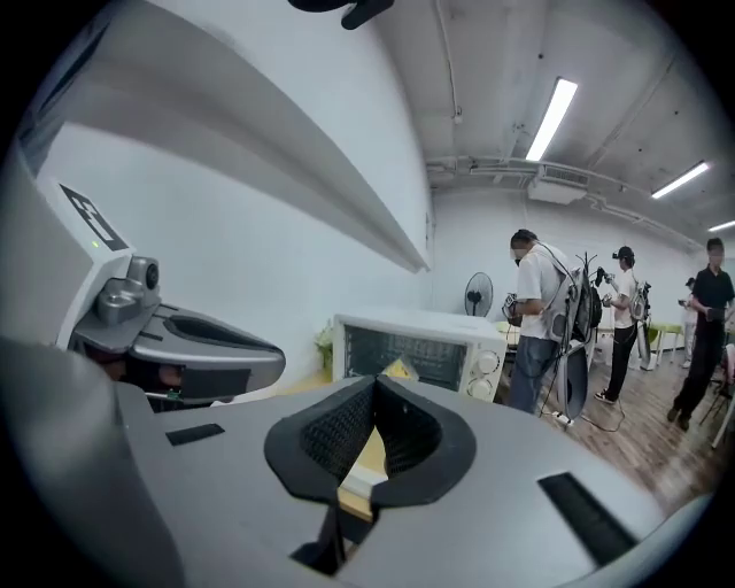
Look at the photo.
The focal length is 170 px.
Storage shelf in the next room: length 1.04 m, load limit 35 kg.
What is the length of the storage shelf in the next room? The storage shelf is 1.04 m long.
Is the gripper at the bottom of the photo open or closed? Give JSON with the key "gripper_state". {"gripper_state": "closed"}
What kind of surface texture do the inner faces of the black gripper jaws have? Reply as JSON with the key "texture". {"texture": "bumpy mesh-like"}
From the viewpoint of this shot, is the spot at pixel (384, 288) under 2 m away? Yes
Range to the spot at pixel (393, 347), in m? 0.64 m
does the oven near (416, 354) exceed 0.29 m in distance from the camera Yes
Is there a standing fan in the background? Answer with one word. Yes
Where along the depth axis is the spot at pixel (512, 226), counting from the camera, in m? 2.47 m
